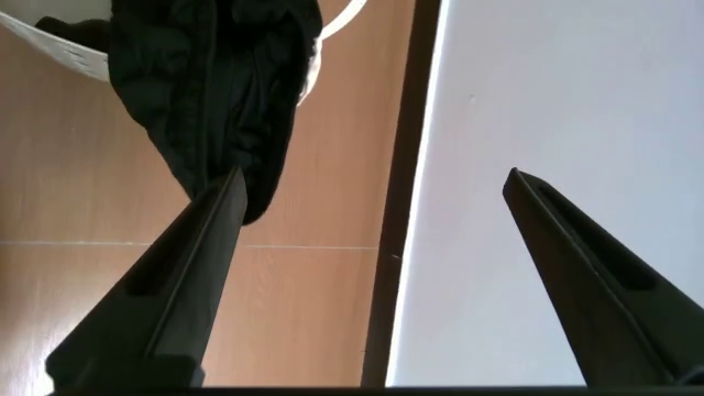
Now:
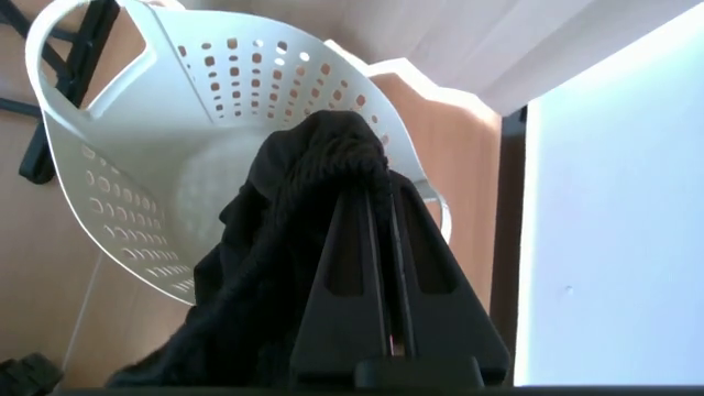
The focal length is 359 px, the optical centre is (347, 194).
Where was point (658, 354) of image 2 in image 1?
[527, 134]
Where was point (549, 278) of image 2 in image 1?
[447, 90]
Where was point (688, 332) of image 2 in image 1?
[552, 111]
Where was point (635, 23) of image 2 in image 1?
out of view
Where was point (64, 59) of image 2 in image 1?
out of view
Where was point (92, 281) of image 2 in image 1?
out of view
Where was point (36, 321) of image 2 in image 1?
out of view
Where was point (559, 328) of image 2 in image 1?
[451, 133]
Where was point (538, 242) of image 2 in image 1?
[440, 58]
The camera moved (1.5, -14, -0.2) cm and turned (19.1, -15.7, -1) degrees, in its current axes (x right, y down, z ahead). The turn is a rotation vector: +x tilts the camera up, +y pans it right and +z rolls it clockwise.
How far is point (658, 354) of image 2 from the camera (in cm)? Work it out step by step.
Match in image 1: (527, 134)
Lens distortion: too large to triangulate
Depth by eye ≈ 51.2 cm
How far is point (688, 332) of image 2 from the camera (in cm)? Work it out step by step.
Match in image 1: (552, 111)
Lens distortion: too large to triangulate
Depth by eye ≈ 48.4 cm
